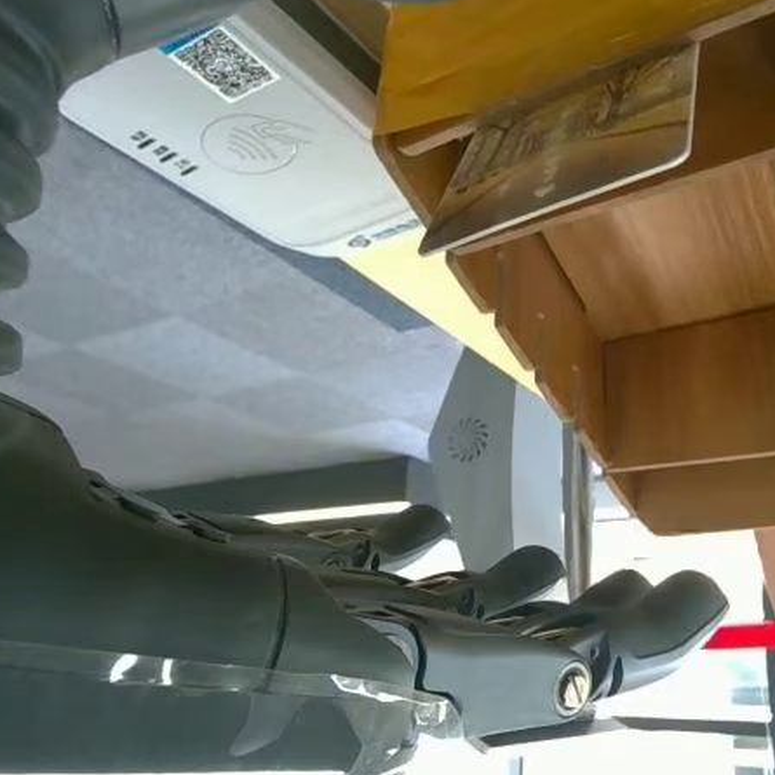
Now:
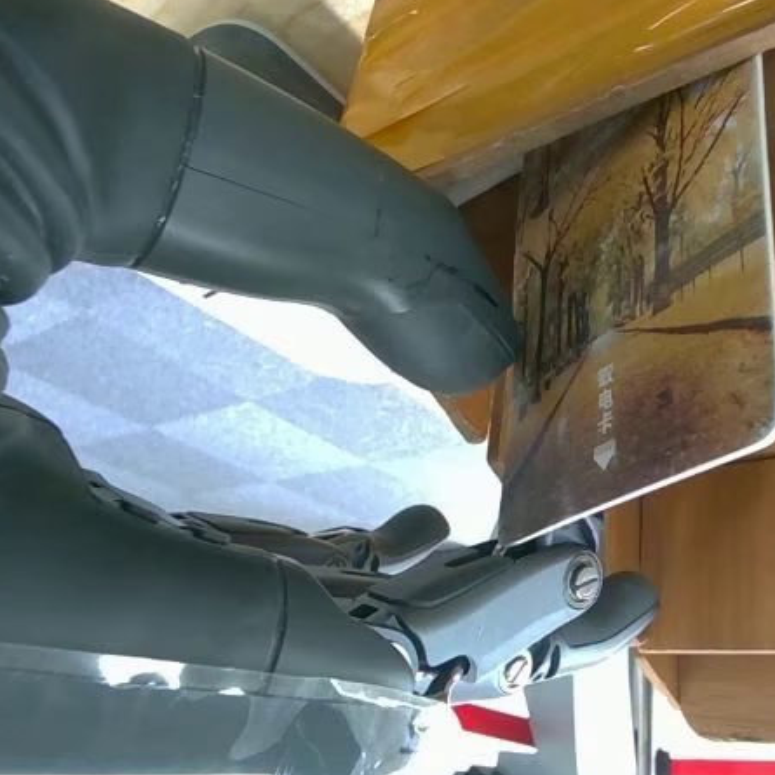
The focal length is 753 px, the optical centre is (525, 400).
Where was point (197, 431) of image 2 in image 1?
[122, 347]
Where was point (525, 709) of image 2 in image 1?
hidden
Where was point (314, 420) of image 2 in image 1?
[245, 333]
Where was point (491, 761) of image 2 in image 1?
hidden
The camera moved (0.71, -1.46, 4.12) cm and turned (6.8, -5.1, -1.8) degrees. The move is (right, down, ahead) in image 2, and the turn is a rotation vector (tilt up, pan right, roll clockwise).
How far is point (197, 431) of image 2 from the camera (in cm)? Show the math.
Same point in image 1: (122, 347)
Lens distortion: small
Without the rotation = (122, 347) rotated by (-6.8, 5.1, 1.8) degrees = (206, 426)
Parallax in x = 206 - 197 = 9 px, too small to triangulate
Depth by eye ~ 248.8 cm
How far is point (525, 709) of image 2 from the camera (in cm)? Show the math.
Same point in image 1: hidden, so can't triangulate
Depth by eye ~ 128.3 cm
